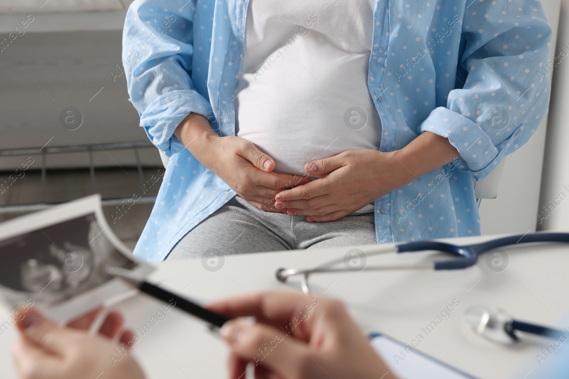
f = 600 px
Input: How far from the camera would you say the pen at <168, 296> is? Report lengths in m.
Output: Around 0.395 m.
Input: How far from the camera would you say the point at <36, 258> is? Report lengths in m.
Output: Around 0.413 m.
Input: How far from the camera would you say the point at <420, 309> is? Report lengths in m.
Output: Around 0.471 m.
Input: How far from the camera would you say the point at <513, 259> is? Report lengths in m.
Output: Around 0.524 m.
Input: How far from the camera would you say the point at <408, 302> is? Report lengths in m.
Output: Around 0.478 m.
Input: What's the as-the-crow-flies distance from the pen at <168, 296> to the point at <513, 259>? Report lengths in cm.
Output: That's roughly 30.6 cm.
